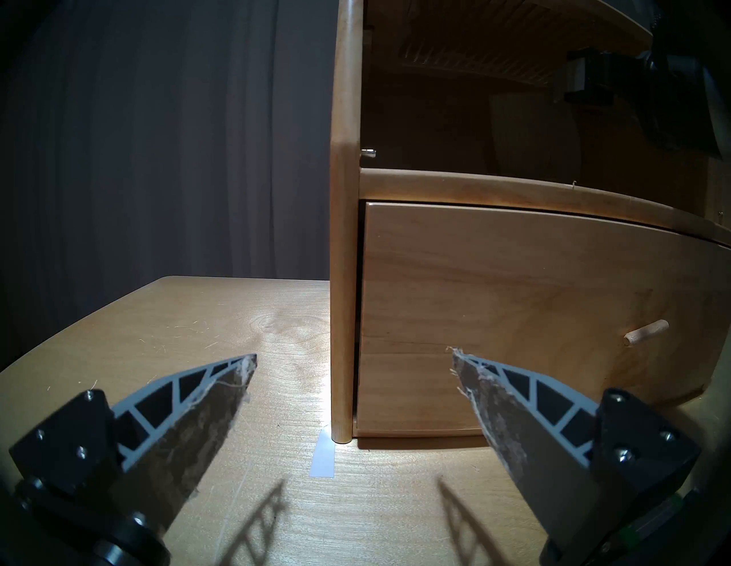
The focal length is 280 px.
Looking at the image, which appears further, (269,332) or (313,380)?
(269,332)

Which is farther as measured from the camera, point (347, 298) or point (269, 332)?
point (269, 332)

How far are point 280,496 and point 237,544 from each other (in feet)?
0.12

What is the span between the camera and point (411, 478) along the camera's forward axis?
0.15 meters

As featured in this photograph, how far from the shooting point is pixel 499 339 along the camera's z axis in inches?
5.89

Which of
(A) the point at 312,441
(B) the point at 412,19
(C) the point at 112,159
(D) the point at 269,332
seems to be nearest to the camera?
(A) the point at 312,441

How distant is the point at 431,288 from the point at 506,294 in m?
0.04

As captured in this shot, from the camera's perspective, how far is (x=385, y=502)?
0.452 ft

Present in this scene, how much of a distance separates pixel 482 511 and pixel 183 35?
1.38 metres

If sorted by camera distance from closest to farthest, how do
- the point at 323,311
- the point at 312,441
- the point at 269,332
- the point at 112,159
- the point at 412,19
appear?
the point at 312,441
the point at 412,19
the point at 269,332
the point at 323,311
the point at 112,159

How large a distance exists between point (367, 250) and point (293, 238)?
0.87 metres

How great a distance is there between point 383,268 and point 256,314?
0.28m

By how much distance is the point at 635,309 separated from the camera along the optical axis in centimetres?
14.5

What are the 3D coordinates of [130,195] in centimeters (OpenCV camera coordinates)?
(-84.4, -31.3, 88.7)

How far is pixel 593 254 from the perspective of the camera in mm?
134

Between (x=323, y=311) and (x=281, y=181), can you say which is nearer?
(x=323, y=311)

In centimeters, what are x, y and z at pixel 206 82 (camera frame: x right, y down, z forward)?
(-52.4, -67.7, 81.7)

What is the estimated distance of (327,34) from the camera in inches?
31.87

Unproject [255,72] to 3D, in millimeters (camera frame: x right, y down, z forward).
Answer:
(-354, -695, 824)

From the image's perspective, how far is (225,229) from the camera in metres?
0.94

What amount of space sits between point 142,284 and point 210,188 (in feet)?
1.52

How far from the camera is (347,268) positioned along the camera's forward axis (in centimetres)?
14.0

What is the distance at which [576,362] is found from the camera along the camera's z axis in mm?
156
